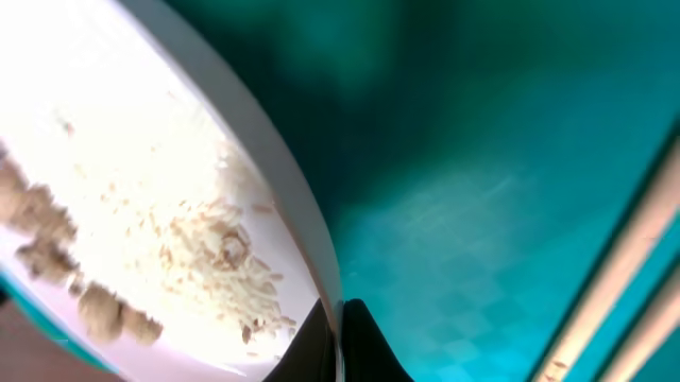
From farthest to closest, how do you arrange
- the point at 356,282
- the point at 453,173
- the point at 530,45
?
the point at 356,282 → the point at 453,173 → the point at 530,45

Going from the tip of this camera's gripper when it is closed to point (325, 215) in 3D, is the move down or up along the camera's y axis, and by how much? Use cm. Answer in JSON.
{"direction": "up", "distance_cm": 2.5}

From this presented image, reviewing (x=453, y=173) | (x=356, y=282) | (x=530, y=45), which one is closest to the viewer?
(x=530, y=45)

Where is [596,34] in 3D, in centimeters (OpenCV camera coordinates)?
(5.6, -3.5, 7.5)

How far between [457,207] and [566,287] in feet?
0.151

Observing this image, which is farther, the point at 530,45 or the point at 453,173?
the point at 453,173

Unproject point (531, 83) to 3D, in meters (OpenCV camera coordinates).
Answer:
(0.046, -0.026, 0.083)

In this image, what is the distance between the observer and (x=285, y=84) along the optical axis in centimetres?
9.9

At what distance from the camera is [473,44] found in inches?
3.22

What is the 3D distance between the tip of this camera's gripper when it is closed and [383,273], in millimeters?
37

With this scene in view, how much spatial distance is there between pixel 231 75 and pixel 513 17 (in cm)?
7.4

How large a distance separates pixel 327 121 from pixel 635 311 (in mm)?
114

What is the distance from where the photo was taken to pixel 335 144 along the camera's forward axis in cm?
10.5

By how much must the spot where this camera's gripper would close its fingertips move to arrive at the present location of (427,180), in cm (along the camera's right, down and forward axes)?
(2.7, -3.7, 0.9)

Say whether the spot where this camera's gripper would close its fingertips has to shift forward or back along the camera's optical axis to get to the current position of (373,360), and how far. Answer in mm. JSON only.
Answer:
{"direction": "back", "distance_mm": 34}

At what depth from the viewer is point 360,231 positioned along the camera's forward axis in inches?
4.75

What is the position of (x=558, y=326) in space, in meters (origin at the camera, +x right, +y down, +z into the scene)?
(0.076, 0.047, 0.120)

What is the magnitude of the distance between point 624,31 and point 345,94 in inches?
2.53

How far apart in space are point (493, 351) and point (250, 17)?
145 mm

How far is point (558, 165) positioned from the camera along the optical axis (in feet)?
0.300

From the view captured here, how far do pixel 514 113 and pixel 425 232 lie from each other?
0.150 ft

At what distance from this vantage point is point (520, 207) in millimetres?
101

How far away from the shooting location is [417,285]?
0.127 m

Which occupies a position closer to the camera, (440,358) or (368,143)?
(368,143)

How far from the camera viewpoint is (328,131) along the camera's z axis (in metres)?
0.103

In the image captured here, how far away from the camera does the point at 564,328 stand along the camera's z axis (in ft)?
0.393
